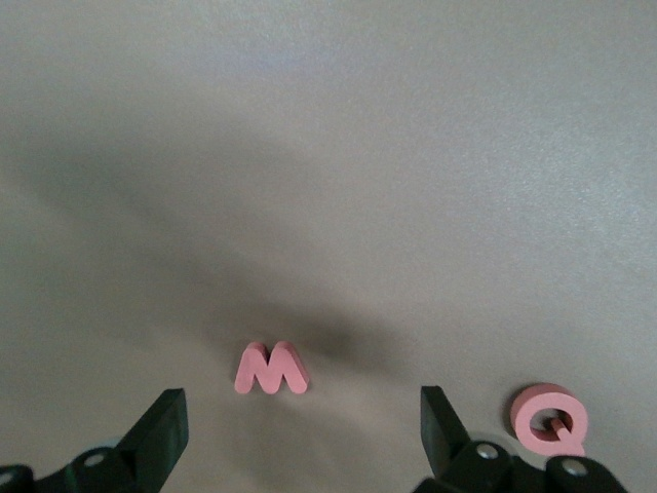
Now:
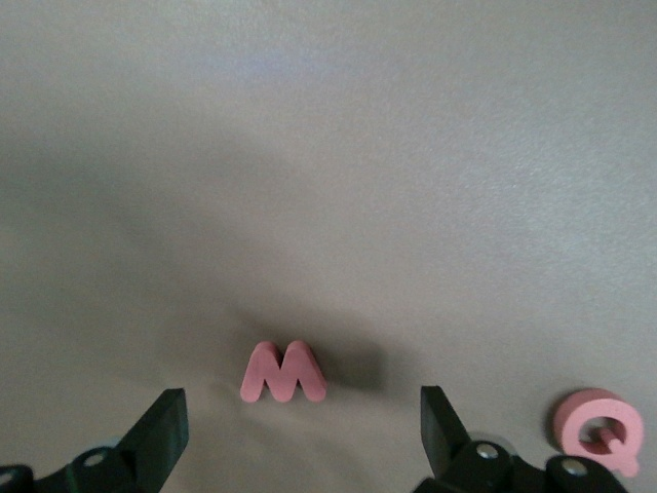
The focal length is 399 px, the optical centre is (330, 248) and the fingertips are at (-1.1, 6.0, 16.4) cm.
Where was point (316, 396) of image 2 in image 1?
[299, 389]
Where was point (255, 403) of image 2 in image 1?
[246, 394]
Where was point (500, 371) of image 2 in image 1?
[467, 364]
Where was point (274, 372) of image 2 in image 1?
[263, 368]
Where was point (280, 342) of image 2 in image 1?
[268, 342]
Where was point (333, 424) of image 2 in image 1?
[315, 412]
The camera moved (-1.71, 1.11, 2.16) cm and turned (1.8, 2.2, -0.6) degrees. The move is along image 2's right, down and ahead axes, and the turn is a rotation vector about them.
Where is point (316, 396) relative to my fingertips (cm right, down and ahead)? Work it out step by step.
Match in image 1: (299, 389)
Lens distortion: small
Corrected for the turn = (299, 389) rotated by (-1.8, -2.2, 0.6) degrees = (282, 403)
Disparity in x = 282 - 316 = -34 px
Pixels from centre = 282 - 330 = -48 px
Depth = (focal length × move right - pixels from centre × move ahead) / disparity = (399 × (-1.71) - (-48) × 2.16) / (-34) = (-682.29 - (-103.68)) / (-34) = -578.61 / (-34) = 17.0 cm
Right of the camera = (x - centre x) × depth / focal length = (316 - 330) × 17.0 / 399 = -0.6 cm
Down from the camera = (y - centre y) × depth / focal length = (396 - 248) × 17.0 / 399 = 6.3 cm
From the fingertips = (right, down, depth) - fingertips = (-0.6, 6.3, 17.0) - (-1.1, 6.0, 16.4) = (0.5, 0.3, 0.6) cm
Would closing now pinch that exact spot? maybe
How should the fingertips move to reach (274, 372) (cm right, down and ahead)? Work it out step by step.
Match in image 1: (263, 368)
Lens distortion: small
Corrected for the turn = (263, 368) rotated by (-1.8, -2.2, 0.6) degrees = (245, 382)
Disparity in x = 245 - 274 = -29 px
Pixels from centre = 245 - 330 = -85 px
Depth = (focal length × move right - pixels from centre × move ahead) / disparity = (399 × (-1.71) - (-85) × 2.16) / (-29) = (-682.29 - (-183.6)) / (-29) = -498.69 / (-29) = 17.2 cm
Right of the camera = (x - centre x) × depth / focal length = (274 - 330) × 17.2 / 399 = -2.4 cm
Down from the camera = (y - centre y) × depth / focal length = (372 - 248) × 17.2 / 399 = 5.3 cm
From the fingertips = (right, down, depth) - fingertips = (-2.4, 5.3, 17.2) - (-1.1, 6.0, 16.4) = (-1.3, -0.7, 0.8) cm
Would closing now pinch that exact spot? maybe
